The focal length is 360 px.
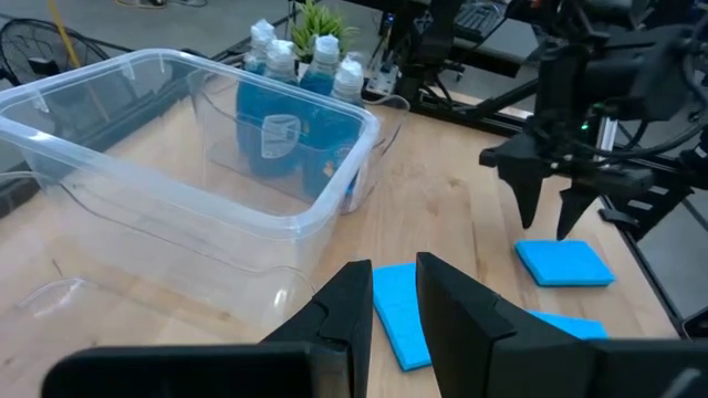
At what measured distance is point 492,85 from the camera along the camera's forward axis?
1.053 m

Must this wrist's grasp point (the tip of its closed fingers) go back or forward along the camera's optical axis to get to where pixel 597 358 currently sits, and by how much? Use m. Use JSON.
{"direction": "back", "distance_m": 0.074}

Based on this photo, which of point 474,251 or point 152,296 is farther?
point 474,251

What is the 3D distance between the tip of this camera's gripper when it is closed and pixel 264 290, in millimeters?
189

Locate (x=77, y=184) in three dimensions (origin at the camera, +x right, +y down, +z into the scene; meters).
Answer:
(-0.204, -0.013, 0.259)

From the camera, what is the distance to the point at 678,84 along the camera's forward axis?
0.313 meters

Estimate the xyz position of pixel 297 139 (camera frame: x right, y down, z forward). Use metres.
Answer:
(-0.068, -0.071, 0.406)

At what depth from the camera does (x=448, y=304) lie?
76 mm

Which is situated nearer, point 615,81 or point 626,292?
point 615,81

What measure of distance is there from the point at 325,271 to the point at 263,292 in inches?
4.18

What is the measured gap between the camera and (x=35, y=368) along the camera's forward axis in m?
0.258

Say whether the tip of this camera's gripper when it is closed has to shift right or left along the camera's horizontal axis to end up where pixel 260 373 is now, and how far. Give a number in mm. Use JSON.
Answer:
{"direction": "left", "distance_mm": 20}

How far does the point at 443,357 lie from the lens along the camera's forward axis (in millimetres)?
82

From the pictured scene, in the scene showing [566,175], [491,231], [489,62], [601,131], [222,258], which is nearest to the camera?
[222,258]

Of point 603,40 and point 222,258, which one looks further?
point 603,40

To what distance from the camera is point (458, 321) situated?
0.071m

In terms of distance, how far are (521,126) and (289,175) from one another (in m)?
0.539

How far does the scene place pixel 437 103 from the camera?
0.745m

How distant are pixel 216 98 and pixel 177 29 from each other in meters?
3.618

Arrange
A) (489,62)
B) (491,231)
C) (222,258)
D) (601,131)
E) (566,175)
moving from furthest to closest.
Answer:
1. (489,62)
2. (601,131)
3. (491,231)
4. (566,175)
5. (222,258)

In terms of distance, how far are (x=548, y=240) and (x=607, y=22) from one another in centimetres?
26.8

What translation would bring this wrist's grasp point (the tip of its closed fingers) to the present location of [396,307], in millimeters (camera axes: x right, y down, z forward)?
(27, 81, 229)

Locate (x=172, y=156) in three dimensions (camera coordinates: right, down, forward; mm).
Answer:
(-221, -55, 426)

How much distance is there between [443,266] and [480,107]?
2.268ft

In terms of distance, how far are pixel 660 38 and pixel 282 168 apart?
0.392 m

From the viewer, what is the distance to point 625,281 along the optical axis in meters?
0.451

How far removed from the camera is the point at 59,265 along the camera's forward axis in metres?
0.321
